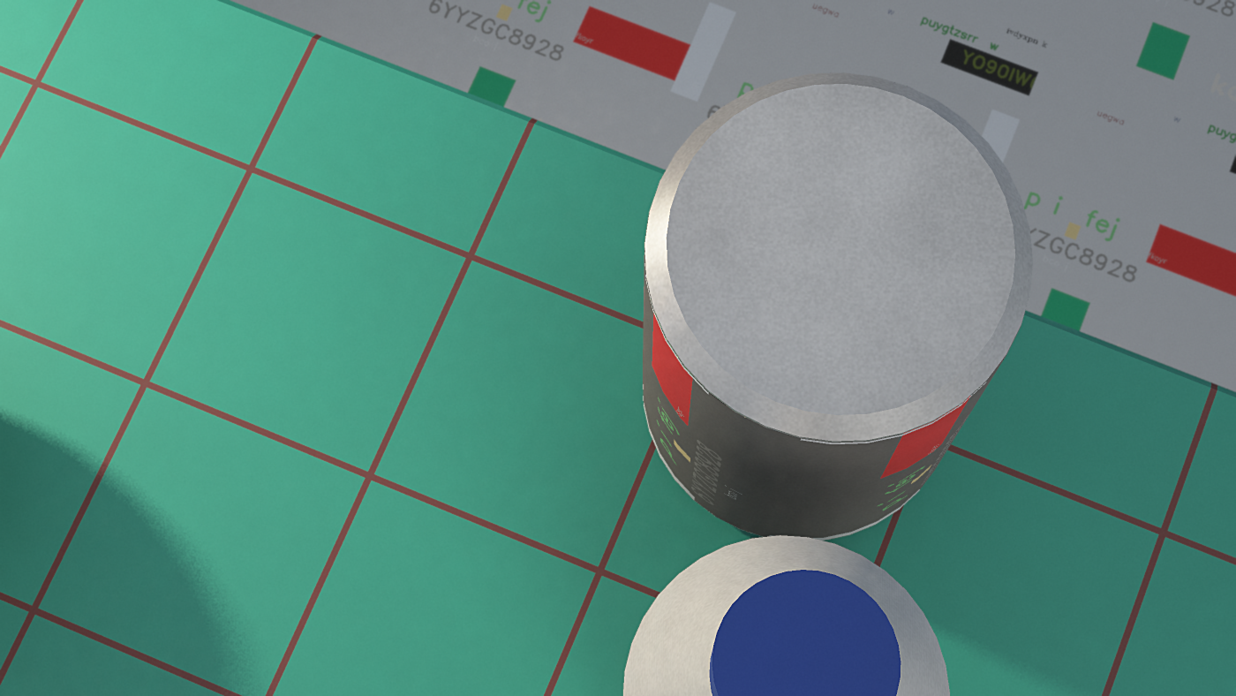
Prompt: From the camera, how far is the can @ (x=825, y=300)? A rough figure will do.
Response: 40 centimetres

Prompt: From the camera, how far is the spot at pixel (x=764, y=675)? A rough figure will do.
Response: 34 centimetres

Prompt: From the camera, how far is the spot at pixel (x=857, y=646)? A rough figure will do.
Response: 34 centimetres

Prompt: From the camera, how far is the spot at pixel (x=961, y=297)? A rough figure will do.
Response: 40 centimetres

